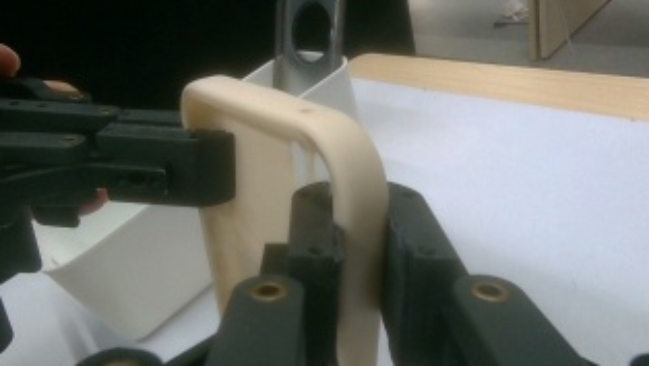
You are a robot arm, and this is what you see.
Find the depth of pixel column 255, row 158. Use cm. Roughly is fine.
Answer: About 13 centimetres.
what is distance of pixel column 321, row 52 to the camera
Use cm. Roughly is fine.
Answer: Depth: 42 centimetres.
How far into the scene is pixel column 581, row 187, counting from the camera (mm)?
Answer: Somewhere near 318 millimetres.
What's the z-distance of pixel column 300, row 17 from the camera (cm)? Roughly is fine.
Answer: Looks like 41 centimetres.
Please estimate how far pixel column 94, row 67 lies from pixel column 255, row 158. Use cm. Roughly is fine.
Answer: approx 90 centimetres
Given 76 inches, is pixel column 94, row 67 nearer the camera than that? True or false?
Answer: true
